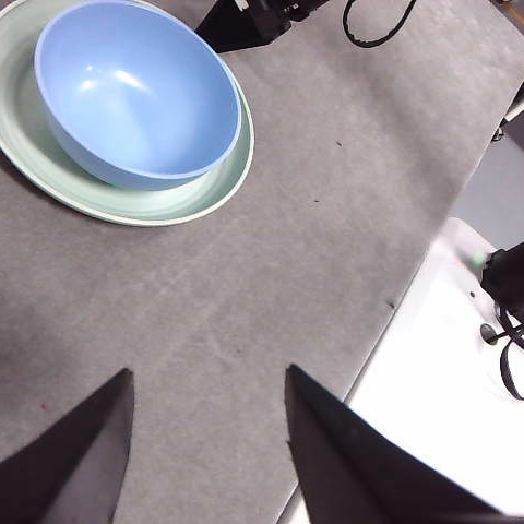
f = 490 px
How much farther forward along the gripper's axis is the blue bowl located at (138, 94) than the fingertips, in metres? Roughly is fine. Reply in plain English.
Along the gripper's pointing direction, the blue bowl located at (138, 94) lies ahead of the fingertips by 0.31 metres.
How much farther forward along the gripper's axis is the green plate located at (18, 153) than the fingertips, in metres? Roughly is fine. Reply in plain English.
Along the gripper's pointing direction, the green plate located at (18, 153) lies ahead of the fingertips by 0.21 metres.
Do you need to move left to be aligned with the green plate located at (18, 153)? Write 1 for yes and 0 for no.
1
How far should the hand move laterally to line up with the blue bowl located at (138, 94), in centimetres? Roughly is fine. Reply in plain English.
Relative to the jaws, the side-to-side position of the blue bowl located at (138, 94) is 6 centimetres to the left.
